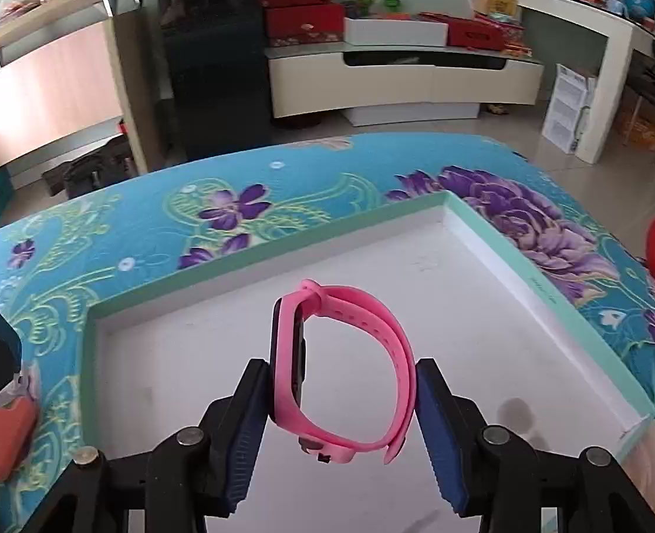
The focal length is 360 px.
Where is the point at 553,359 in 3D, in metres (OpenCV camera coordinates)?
(0.149, 0.061, 0.198)

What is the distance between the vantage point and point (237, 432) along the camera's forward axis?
7.7 centimetres

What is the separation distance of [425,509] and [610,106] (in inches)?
68.28

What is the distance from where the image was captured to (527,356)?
0.663 ft

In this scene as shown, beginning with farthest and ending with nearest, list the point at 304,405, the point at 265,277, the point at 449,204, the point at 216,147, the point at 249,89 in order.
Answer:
the point at 216,147 → the point at 249,89 → the point at 449,204 → the point at 265,277 → the point at 304,405

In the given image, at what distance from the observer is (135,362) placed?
0.686 feet

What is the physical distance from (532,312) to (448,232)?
0.098 m

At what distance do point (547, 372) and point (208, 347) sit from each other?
220 mm

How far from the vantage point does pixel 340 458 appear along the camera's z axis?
0.329ft

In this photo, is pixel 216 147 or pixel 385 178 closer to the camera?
pixel 385 178

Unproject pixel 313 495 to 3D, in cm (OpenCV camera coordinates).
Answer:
(-0.8, 11.4, 15.4)

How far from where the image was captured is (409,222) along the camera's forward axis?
0.929ft

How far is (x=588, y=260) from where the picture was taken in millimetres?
256

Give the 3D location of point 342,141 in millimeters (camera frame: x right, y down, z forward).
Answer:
(16, -141, 390)

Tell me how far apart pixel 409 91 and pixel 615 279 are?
1.276 m

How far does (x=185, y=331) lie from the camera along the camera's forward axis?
8.95 inches

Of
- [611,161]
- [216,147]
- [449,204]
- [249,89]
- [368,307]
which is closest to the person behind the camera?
[368,307]

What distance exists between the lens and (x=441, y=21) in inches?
47.98

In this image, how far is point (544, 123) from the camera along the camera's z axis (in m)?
1.592

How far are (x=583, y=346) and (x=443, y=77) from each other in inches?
55.48

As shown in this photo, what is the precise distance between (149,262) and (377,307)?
22.4 cm

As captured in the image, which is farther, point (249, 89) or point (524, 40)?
point (524, 40)

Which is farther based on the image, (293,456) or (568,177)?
(568,177)
